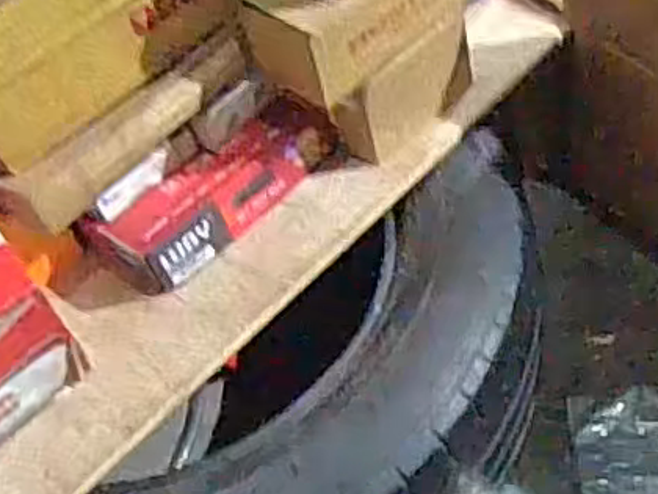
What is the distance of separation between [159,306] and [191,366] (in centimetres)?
6.4

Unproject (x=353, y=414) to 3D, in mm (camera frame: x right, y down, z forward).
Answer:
(18, 114, 630)

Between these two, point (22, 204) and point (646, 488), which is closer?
point (22, 204)

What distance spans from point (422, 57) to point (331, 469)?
33.7 centimetres

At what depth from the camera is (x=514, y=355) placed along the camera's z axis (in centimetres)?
70.7

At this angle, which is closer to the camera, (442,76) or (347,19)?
(347,19)

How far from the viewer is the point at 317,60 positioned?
66.3 centimetres

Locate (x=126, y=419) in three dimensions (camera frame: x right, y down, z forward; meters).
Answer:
(-0.134, 0.116, 0.646)

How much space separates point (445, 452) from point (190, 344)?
19.6 cm

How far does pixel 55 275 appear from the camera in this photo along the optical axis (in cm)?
74.1

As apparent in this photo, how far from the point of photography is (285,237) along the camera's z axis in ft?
2.396

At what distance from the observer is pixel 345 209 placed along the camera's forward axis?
0.740 metres

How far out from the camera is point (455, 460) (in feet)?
2.074

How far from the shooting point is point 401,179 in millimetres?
757

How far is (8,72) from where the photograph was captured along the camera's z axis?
628mm

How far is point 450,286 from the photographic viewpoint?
2.226 ft

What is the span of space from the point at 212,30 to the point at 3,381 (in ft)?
0.946

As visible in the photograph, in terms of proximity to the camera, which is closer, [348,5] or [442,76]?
[348,5]

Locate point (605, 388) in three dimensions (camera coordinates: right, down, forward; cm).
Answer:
(25.1, 12.9, 81.3)

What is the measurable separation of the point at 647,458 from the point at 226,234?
400 mm
